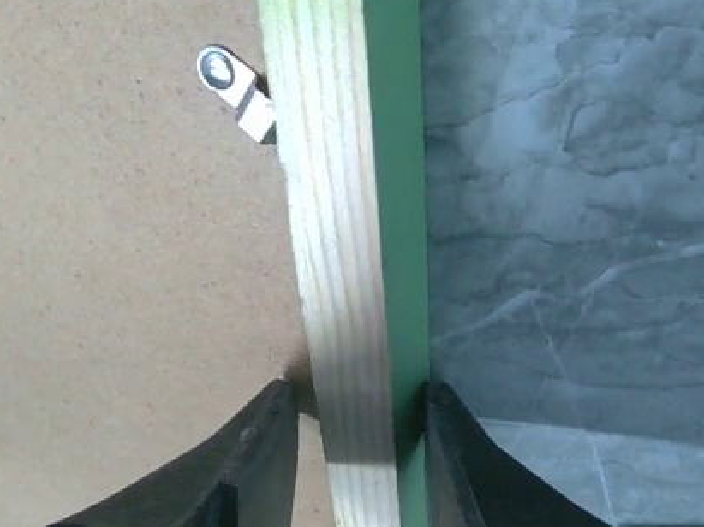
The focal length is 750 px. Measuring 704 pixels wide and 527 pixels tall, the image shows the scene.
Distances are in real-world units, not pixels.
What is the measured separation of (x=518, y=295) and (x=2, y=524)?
0.207 meters

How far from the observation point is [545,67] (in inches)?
4.17

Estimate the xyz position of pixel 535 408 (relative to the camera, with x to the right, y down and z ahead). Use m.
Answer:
(0.036, 0.028, 0.141)

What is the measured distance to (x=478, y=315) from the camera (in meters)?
0.134

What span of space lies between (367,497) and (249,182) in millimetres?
63

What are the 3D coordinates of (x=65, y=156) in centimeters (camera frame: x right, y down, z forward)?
(-5.3, -2.0, 14.3)

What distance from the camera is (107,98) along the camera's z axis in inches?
5.18

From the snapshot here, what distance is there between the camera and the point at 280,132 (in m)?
0.107

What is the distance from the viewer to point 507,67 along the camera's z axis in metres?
0.108

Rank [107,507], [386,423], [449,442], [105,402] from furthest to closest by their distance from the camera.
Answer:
1. [105,402]
2. [386,423]
3. [449,442]
4. [107,507]

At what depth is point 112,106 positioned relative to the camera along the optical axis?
0.434 ft

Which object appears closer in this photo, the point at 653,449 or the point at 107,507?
the point at 107,507

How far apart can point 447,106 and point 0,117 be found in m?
0.086

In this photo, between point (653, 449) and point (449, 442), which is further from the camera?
point (653, 449)

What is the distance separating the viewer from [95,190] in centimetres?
14.5

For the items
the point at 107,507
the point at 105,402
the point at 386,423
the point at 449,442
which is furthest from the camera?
the point at 105,402

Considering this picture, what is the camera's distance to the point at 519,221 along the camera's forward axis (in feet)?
0.396

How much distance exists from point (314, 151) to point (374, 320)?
0.094 feet

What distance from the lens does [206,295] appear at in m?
0.148

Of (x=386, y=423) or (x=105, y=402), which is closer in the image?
(x=386, y=423)

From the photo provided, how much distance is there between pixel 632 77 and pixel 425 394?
0.213 feet

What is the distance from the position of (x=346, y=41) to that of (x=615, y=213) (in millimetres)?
49

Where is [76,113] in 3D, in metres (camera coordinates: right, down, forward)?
(-0.049, -0.027, 0.136)
